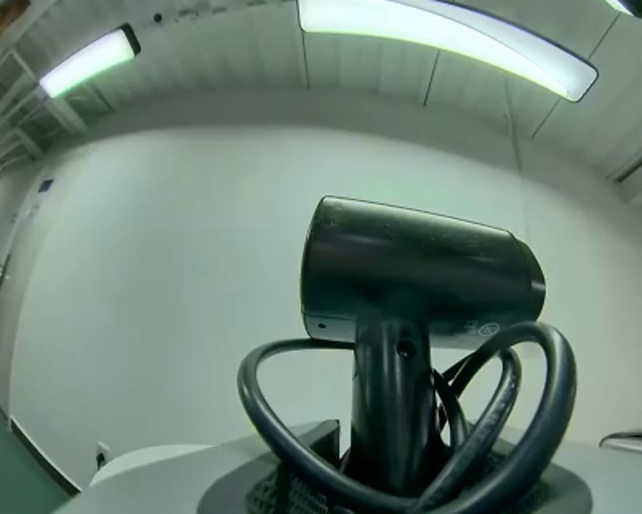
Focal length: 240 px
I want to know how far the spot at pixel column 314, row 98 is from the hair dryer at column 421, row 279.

173.8 cm

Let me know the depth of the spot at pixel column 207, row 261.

109.7 cm

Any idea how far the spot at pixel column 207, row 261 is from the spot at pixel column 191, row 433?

70.4 cm

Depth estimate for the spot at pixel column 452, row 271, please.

9.6 cm

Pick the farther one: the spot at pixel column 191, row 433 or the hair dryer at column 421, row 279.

The spot at pixel column 191, row 433

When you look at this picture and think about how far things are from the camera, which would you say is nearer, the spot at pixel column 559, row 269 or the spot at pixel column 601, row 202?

The spot at pixel column 559, row 269

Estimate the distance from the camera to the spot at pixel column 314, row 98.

150.0 cm

